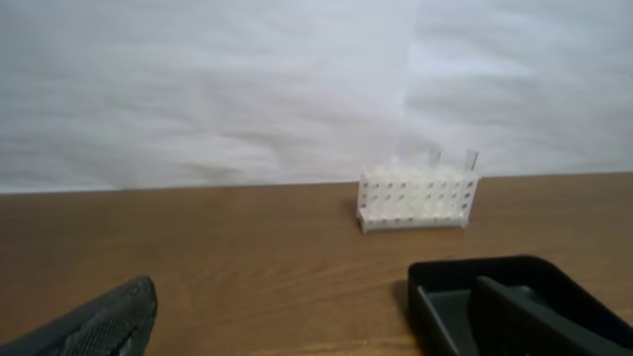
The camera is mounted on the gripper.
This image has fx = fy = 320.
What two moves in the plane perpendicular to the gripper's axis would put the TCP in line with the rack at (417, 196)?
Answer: Aligning the claw with the rack at (417, 196) in the end effector's frame takes 146 mm right and 177 mm down.
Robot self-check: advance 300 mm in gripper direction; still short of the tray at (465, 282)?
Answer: no
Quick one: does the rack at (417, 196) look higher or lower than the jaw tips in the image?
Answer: In the image, the rack at (417, 196) appears higher than the jaw tips.
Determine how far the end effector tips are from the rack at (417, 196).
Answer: My estimate: 443 mm.
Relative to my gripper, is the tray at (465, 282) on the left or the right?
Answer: For the tray at (465, 282), it's right.
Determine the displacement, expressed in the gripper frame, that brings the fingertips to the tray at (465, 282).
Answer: You'd move 176 mm right, 213 mm down and 232 mm forward.
